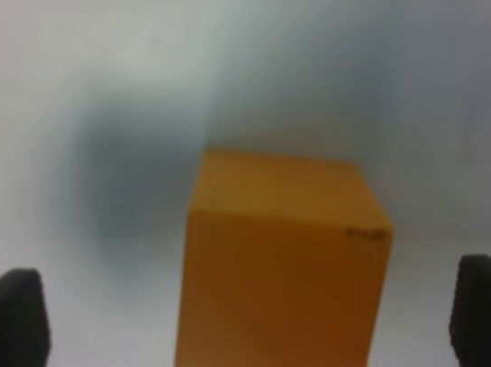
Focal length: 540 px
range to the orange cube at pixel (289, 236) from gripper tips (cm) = 2.0
